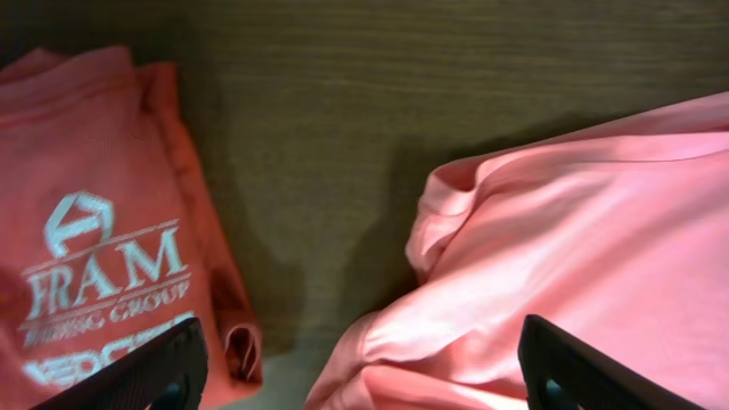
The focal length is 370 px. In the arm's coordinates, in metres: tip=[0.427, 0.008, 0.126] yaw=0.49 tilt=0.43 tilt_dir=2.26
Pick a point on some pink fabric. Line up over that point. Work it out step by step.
Pink fabric: at (571, 229)
Spot straight below the gripper: (383, 253)
Offset right in the image ≈ 0.106 m
Offset up in the image ≈ 0.018 m
Image right, in the arm's axes = (cos(yaw), sin(yaw)) = (cos(0.49), sin(0.49)) = (0.882, 0.471)
Image up, in the arm's axes = (-sin(yaw), cos(yaw)) = (-0.471, 0.882)
Move = offset right × image right + offset up × image up = 0.106 × (0.882, 0.471) + 0.018 × (-0.471, 0.882) = (0.085, 0.066) m
Target = tip + move = (0.427, 0.008) + (0.085, 0.066) = (0.512, 0.074) m
Length of the move = √(0.085² + 0.066²) = 0.108 m
Lined up before the move (within 0.02 m)? 0.108 ≥ 0.02, so no
